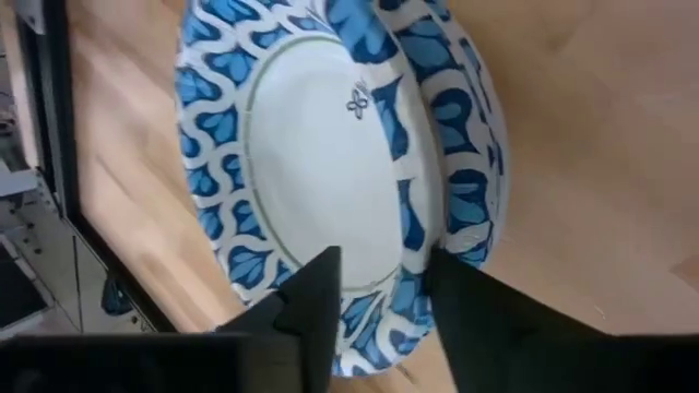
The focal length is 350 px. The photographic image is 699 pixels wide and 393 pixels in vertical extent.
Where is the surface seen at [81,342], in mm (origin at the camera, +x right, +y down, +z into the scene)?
(-26, 14, 34)

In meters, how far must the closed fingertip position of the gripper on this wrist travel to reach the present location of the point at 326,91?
0.099

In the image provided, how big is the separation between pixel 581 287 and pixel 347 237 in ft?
0.406

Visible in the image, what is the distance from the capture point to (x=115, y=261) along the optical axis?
1.874 ft

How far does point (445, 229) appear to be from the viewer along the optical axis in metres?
0.105

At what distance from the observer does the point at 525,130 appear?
17.4cm

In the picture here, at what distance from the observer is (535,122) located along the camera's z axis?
0.171 m

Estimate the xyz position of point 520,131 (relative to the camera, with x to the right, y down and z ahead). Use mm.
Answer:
(84, -34, 176)

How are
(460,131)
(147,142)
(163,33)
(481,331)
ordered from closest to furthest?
1. (481,331)
2. (460,131)
3. (163,33)
4. (147,142)

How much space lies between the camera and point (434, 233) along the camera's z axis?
4.00 inches

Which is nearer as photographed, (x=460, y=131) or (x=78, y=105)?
(x=460, y=131)

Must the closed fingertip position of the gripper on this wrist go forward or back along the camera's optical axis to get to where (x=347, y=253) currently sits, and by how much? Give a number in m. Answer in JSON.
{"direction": "forward", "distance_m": 0.083}

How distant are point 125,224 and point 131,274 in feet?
0.315

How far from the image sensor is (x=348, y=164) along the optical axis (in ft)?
0.594

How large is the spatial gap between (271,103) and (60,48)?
0.424 meters

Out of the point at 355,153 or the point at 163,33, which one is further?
the point at 163,33

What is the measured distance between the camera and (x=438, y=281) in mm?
92

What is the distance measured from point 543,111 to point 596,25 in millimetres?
39

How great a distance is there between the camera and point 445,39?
3.97 inches

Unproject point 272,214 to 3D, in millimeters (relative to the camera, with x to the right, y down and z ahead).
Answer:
(-50, 9, 222)

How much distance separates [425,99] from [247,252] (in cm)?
15.7

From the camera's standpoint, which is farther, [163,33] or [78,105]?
[78,105]

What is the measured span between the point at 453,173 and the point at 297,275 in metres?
0.054

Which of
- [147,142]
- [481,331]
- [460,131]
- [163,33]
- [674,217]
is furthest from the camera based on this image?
[147,142]

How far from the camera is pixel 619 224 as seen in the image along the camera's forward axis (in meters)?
0.164

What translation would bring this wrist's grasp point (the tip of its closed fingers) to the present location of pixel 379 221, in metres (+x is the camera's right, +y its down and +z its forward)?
(0.003, -0.008, 0.068)

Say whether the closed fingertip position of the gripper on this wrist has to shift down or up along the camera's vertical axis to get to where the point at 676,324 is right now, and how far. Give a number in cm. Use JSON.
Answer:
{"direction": "down", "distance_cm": 3.9}
